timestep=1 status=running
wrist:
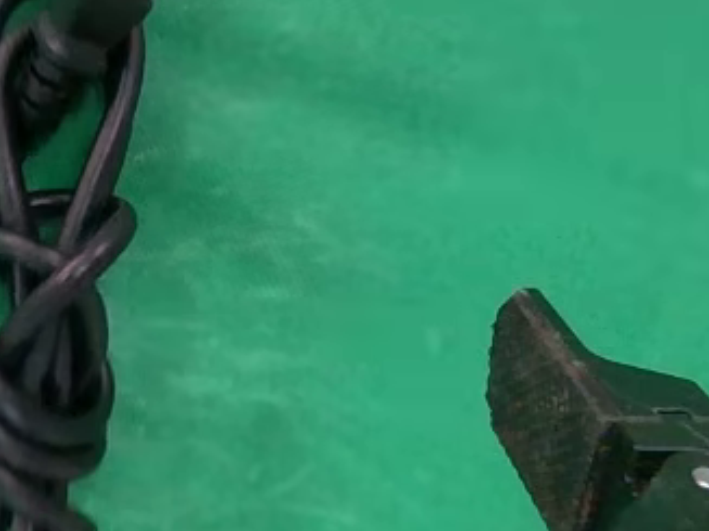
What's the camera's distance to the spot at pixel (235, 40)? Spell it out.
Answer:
twenty-three centimetres
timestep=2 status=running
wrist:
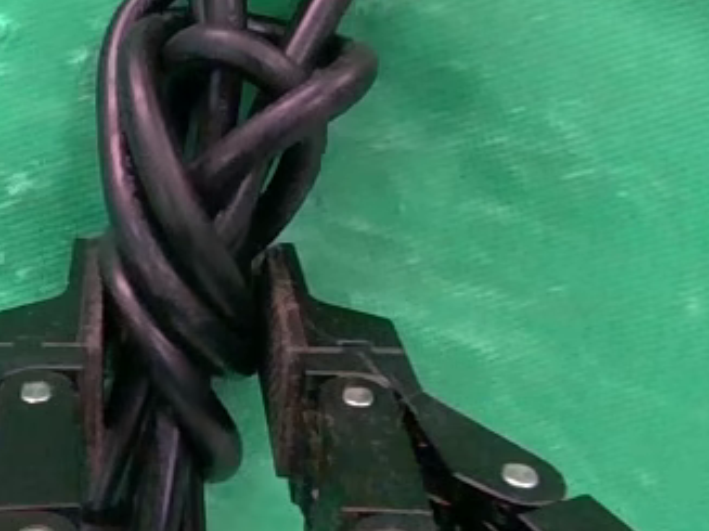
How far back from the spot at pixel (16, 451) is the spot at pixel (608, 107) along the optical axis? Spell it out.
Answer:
nine centimetres
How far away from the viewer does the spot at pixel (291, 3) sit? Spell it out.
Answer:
seventeen centimetres
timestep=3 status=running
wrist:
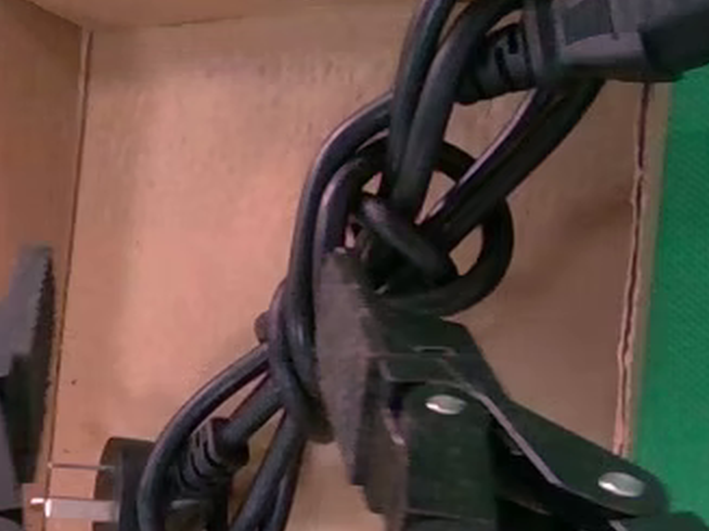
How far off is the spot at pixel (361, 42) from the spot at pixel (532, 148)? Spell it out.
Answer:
eight centimetres
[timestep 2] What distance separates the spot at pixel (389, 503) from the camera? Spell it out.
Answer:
eleven centimetres
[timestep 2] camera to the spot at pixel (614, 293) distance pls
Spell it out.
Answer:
twenty centimetres
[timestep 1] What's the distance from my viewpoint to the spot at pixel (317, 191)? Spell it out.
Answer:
twenty-four centimetres
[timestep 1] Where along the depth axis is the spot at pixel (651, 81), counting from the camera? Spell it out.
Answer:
twenty-seven centimetres
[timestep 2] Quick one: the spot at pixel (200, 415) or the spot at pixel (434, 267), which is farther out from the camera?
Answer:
the spot at pixel (434, 267)
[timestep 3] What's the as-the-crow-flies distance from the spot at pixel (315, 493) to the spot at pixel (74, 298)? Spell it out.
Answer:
ten centimetres
